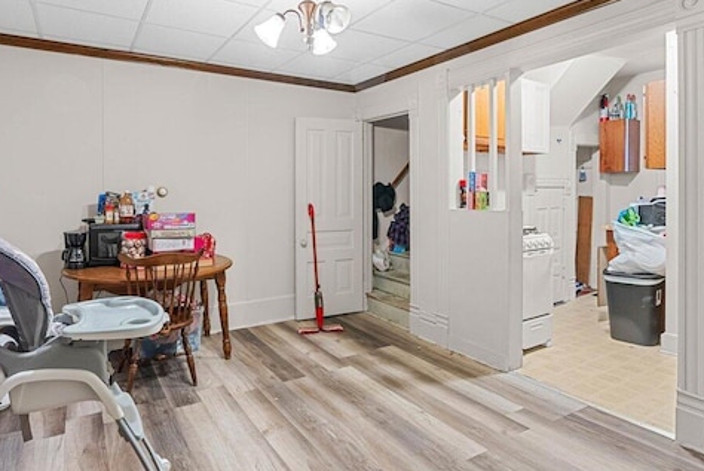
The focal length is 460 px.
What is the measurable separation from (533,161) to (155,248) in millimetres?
3611

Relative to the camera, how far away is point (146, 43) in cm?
332

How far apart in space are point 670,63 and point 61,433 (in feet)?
15.9

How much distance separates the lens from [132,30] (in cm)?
304

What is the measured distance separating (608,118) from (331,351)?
13.8 feet

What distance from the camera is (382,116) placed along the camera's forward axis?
14.8 ft

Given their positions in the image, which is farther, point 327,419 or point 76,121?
point 76,121

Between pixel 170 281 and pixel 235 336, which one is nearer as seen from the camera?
pixel 170 281

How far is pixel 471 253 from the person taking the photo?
362 cm

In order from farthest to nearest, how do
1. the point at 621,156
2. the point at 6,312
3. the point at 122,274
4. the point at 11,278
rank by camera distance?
the point at 621,156 → the point at 122,274 → the point at 6,312 → the point at 11,278

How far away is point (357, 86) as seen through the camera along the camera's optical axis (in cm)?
477

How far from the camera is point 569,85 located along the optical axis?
465 centimetres

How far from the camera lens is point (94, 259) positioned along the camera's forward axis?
10.6ft

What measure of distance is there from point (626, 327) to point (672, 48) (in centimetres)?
227

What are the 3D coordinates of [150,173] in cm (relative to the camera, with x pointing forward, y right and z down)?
(375, -172, -53)

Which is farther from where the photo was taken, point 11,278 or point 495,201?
point 495,201

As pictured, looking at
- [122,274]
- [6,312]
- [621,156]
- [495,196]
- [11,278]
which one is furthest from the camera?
[621,156]

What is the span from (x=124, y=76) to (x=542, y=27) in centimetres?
317

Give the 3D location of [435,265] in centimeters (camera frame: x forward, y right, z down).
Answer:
(398, 70, 24)

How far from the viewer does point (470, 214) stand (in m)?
3.62

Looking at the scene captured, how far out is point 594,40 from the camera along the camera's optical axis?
275 centimetres

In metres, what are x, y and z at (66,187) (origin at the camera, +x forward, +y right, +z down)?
(3.39, -2.24, -0.37)

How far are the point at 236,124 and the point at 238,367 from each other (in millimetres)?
2168
